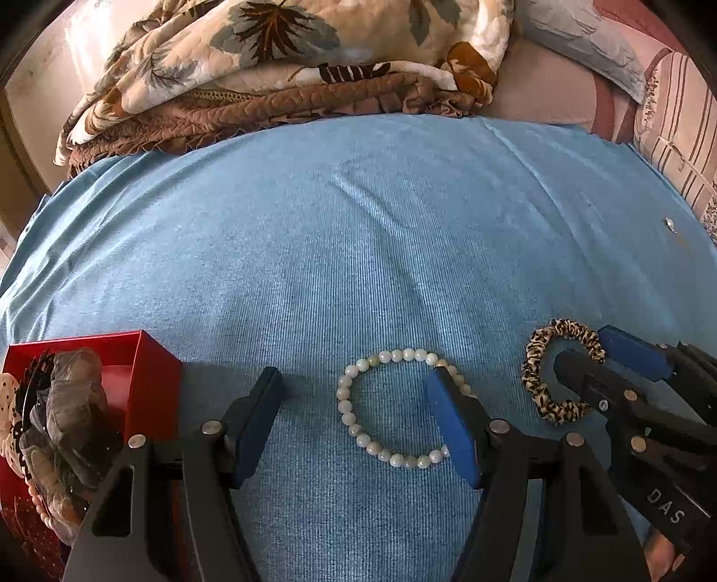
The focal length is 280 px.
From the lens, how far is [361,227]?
0.168 m

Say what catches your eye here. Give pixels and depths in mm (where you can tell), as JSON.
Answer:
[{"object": "pearl bracelet", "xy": [395, 410]}, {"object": "red box", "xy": [148, 372], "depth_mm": 95}, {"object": "blue cloth", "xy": [359, 251], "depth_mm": 158}]

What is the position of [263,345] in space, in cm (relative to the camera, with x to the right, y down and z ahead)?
(-4.6, 2.2, 12.9)

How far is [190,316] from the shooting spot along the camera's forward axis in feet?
0.459

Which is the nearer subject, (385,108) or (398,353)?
(398,353)

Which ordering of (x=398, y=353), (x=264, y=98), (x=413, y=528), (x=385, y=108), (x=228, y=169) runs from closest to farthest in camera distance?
1. (x=413, y=528)
2. (x=398, y=353)
3. (x=228, y=169)
4. (x=264, y=98)
5. (x=385, y=108)

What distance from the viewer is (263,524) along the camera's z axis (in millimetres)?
83

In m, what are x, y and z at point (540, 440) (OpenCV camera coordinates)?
(0.059, 0.045, 0.066)

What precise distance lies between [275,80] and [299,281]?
10.76 inches

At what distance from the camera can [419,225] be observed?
0.167 metres

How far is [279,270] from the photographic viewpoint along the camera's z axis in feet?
0.502

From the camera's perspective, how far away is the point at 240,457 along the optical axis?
63 millimetres

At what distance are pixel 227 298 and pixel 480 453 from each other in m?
0.143

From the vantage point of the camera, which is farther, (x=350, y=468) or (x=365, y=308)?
(x=365, y=308)

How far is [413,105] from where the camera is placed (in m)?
0.285

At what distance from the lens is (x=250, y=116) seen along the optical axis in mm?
267

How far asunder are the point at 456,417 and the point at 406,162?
201mm

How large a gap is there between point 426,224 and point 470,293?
0.181ft
